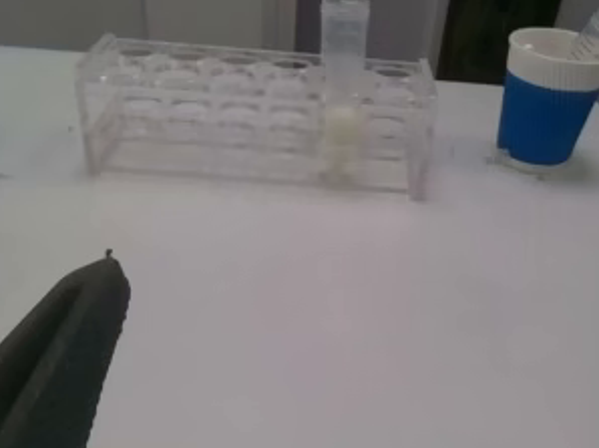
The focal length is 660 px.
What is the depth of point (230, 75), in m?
0.451
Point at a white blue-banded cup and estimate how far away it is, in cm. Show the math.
Pixel: (555, 81)
Opposite edges: (548, 168), (564, 30)
Size in the image = √((564 - 548)² + (168 - 30)²) = 139 px
Physical size ≈ 10.3 cm
Distance from the camera = focal length × physical size / size in the image = 660 × 10.3 / 139 = 48.9 cm
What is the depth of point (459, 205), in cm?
45.8
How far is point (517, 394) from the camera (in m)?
0.318
